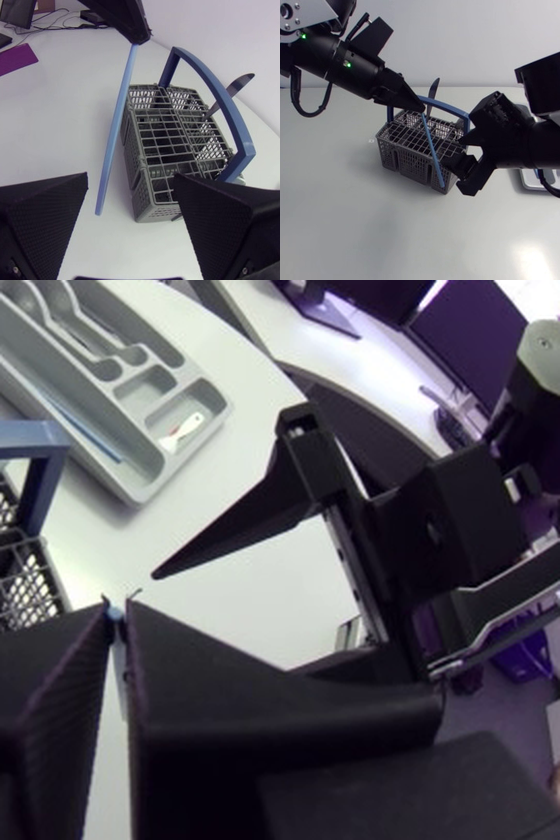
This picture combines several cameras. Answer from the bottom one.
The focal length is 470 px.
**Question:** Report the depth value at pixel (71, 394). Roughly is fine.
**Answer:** 19 inches

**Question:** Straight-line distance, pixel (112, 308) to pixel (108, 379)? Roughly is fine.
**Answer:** 7 inches

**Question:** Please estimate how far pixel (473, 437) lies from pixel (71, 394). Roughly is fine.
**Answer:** 65 inches

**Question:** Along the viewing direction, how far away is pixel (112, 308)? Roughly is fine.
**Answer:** 23 inches

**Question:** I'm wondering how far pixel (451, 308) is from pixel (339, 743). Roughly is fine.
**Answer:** 70 inches

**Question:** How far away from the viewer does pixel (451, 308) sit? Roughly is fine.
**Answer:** 57 inches

